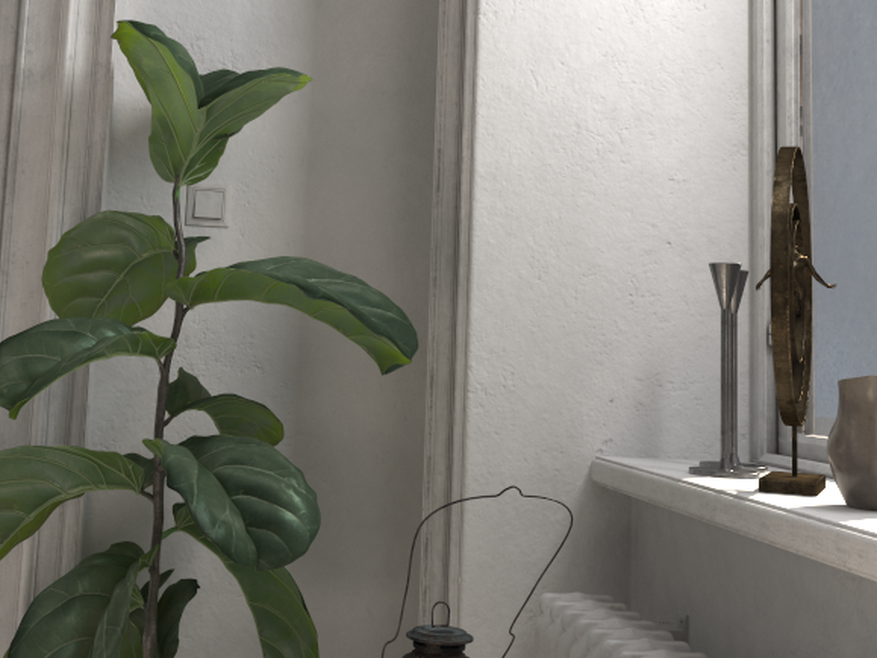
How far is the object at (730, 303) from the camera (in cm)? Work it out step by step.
Edges: (738, 263), (719, 477)
Physical span: about 29.6 cm
Apparent span = sqrt((738 - 719)^2 + (477 - 263)^2) = 215 px
Focal length: about 1340 px
Depth = focal length * physical span / apparent span = 1340 * 29.6 / 215 = 184.5 cm
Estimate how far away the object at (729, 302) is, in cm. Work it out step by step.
Edges: (739, 264), (726, 477)
Physical span: about 31.4 cm
Apparent span = sqrt((739 - 726)^2 + (477 - 264)^2) = 213 px
Depth = focal length * physical span / apparent span = 1340 * 31.4 / 213 = 197.5 cm
